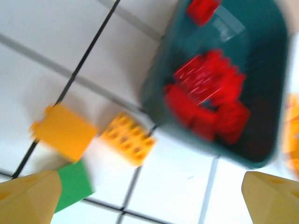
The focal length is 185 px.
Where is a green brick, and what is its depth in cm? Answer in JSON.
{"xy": [72, 184], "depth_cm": 15.3}
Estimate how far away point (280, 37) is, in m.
0.26
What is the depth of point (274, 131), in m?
0.21
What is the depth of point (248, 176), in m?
0.09
